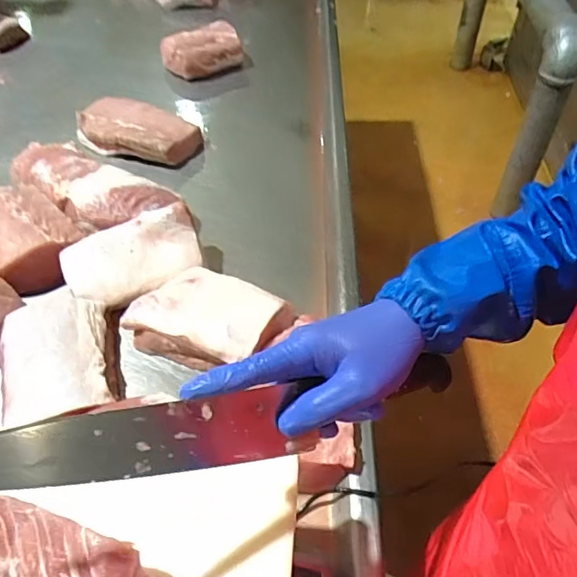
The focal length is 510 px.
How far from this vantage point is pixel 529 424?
0.843 feet

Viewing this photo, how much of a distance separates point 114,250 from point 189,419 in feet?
1.480

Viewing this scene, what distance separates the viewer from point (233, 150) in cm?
98.0

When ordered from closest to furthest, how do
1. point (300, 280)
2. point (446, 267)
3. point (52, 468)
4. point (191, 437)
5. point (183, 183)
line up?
1. point (52, 468)
2. point (191, 437)
3. point (446, 267)
4. point (300, 280)
5. point (183, 183)

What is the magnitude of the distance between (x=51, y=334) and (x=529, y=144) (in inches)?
63.47

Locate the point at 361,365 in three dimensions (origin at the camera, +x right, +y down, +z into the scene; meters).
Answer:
(0.049, 0.051, 0.333)

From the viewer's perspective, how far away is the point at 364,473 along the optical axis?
1.715ft

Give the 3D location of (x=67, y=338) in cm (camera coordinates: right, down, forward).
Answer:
(-26.9, 6.2, 62.4)

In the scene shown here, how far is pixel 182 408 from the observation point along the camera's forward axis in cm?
31.1

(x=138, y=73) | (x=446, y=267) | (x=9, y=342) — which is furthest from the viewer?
(x=138, y=73)

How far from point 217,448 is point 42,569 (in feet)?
0.413

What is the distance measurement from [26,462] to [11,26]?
51.71 inches

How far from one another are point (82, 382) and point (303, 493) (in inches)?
10.85

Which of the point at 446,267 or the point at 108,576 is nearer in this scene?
the point at 108,576

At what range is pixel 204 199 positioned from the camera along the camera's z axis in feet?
2.865

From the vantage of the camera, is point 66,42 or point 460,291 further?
point 66,42

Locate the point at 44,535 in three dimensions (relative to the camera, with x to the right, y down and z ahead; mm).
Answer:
(-156, 158, 318)

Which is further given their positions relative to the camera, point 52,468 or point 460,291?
point 460,291

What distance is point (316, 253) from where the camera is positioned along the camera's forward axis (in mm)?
787

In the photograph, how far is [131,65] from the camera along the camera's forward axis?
122.9 cm

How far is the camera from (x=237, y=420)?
0.327 metres

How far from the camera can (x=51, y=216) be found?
2.523ft

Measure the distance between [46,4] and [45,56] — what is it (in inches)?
19.06
